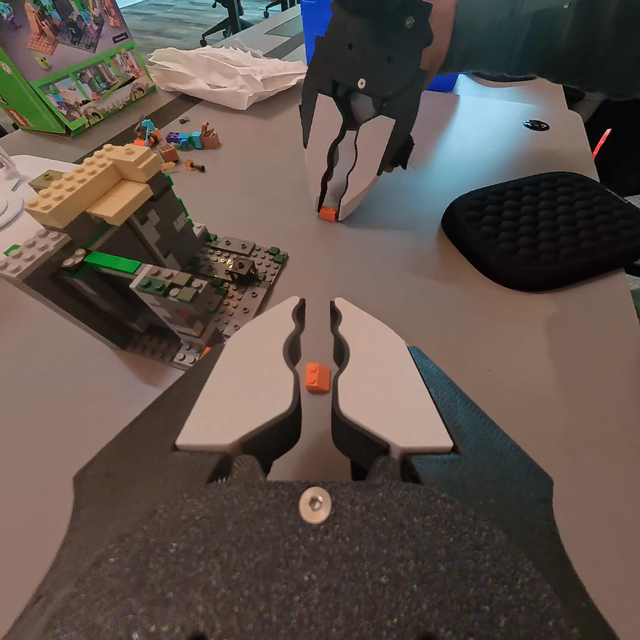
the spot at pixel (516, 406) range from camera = 178 millimetres
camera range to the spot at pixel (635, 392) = 182 millimetres
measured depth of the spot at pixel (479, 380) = 187 millimetres
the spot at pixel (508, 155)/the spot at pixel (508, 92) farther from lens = the spot at pixel (508, 92)
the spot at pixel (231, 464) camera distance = 62 millimetres
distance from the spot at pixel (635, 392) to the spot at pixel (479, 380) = 103 millimetres
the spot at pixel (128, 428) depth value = 65 millimetres
